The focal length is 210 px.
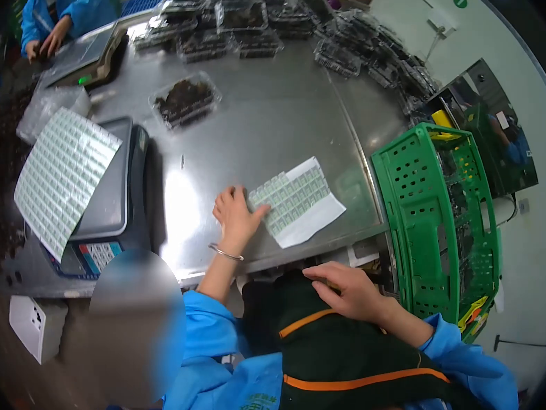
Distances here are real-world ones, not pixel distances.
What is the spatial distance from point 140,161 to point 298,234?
39.9cm

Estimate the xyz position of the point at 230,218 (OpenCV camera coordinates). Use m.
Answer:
(-0.082, 0.026, 0.402)

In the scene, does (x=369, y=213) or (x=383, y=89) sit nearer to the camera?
(x=369, y=213)

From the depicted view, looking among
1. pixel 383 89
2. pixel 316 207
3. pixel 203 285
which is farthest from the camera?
pixel 383 89

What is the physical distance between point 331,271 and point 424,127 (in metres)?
0.39

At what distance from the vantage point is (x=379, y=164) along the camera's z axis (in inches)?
21.77

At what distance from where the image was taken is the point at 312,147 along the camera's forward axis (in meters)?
0.56

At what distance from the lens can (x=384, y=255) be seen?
0.57m

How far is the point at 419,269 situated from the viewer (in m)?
0.46

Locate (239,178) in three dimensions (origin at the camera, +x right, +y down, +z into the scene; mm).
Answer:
(-80, -62, 501)

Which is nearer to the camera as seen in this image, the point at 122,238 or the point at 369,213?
the point at 122,238

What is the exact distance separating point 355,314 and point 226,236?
256 mm

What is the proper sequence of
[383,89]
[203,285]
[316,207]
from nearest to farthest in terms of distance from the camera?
[203,285]
[316,207]
[383,89]

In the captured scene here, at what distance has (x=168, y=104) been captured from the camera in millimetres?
449

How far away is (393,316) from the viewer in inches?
9.51

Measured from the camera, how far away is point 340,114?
0.61m

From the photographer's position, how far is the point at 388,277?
56.0 centimetres

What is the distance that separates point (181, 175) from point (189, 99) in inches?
7.72

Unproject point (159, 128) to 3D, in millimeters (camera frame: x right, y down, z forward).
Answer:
(-300, -204, 482)

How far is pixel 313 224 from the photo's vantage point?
507 millimetres

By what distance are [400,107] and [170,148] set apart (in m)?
0.85

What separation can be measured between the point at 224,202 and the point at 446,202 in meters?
0.49
